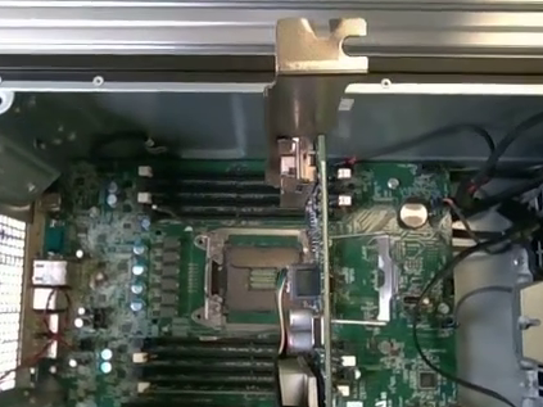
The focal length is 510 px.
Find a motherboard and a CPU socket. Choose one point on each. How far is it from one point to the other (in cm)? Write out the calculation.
Motherboard: at (184, 257), depth ≈ 38.0 cm
CPU socket: at (247, 259), depth ≈ 37.8 cm
Difference in the image plane ≈ 4.7 cm
Depth difference = 38.0 − 37.8 = 0.2 cm
Distance = √(difference in the image plane² + depth difference²) = √(4.7² + 0.2²) = 4.7 cm
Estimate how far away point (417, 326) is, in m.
0.370
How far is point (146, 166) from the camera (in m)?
0.373
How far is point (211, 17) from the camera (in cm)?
42.8
